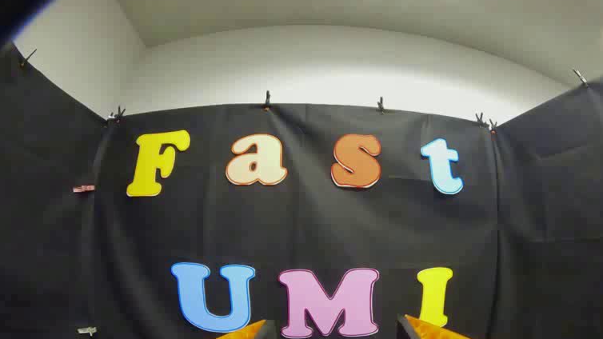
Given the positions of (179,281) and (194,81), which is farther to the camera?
(194,81)

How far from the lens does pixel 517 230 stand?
75.4 centimetres

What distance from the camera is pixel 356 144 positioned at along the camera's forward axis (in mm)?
987

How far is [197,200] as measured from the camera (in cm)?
89.8

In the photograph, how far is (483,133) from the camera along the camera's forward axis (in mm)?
1017

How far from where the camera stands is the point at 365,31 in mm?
1811

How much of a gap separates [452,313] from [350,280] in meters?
0.450

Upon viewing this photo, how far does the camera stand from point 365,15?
1.699m

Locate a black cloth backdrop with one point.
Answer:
(579, 230)

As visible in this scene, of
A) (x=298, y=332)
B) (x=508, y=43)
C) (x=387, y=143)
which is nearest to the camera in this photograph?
(x=298, y=332)

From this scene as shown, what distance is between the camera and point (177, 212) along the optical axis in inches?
34.71

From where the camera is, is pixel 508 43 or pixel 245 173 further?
pixel 508 43

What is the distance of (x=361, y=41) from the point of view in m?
1.751

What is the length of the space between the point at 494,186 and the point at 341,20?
1.847 m

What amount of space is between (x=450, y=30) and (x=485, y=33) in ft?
1.170

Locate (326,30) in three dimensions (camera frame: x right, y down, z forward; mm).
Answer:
(151, -1322, 1814)

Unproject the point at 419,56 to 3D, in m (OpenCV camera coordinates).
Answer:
(0.866, -1.061, 1.684)

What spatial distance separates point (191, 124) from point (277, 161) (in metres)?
0.437
